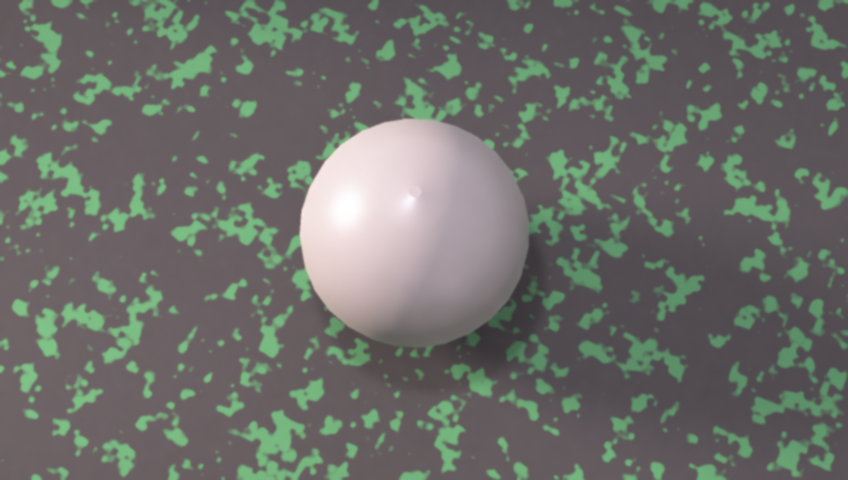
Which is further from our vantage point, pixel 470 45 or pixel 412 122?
pixel 470 45

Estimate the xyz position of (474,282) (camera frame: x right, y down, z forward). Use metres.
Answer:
(0.015, 0.013, 0.447)

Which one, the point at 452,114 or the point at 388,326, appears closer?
the point at 388,326

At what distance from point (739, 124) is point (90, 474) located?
0.825 feet

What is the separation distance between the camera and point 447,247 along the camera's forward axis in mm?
440

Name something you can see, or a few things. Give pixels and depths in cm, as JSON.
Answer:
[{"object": "ball", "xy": [414, 233], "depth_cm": 43.8}]

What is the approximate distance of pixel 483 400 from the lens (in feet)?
1.62

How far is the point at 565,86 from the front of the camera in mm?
532

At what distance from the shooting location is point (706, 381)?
0.50m

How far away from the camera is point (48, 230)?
512 mm

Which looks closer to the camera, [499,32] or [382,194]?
[382,194]

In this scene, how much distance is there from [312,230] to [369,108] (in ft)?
0.28

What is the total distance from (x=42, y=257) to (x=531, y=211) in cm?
16.7

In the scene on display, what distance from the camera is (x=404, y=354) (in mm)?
498

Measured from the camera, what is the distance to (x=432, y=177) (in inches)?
17.43

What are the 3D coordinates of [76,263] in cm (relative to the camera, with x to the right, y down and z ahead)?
(-11.8, 0.8, 50.8)

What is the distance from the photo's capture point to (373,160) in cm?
44.8

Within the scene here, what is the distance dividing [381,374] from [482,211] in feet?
0.26
